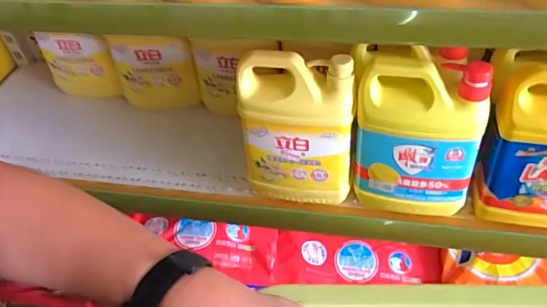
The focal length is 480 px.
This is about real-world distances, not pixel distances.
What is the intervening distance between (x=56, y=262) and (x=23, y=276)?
29mm

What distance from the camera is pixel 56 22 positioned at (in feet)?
1.673

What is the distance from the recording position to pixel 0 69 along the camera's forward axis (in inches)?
40.19

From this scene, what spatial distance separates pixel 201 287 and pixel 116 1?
12.56 inches

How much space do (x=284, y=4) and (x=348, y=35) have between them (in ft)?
0.222

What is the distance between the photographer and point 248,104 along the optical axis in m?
0.583

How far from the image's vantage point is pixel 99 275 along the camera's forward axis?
1.125ft

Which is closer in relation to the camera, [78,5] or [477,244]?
[78,5]

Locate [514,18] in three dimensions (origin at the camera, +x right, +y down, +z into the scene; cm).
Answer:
(21.3, -11.9, 42.1)

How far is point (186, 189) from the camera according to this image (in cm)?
73.0

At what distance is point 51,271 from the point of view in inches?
14.04

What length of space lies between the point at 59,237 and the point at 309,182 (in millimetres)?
355

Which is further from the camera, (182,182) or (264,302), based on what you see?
(182,182)

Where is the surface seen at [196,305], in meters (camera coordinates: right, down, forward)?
(-0.050, 0.100, 0.312)

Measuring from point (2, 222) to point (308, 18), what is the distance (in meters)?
0.312

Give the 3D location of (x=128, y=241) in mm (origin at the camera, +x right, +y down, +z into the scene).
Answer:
(-106, 64, 350)

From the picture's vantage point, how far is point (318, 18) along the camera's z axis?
454 millimetres

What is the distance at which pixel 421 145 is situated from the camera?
561 mm

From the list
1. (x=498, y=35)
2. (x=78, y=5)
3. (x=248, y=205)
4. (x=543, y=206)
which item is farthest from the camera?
(x=248, y=205)

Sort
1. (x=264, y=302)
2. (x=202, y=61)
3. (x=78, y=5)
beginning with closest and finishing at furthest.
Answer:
(x=264, y=302) → (x=78, y=5) → (x=202, y=61)

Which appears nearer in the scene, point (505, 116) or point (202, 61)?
point (505, 116)

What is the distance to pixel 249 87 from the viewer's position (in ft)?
1.899

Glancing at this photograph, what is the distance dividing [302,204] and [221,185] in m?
0.131
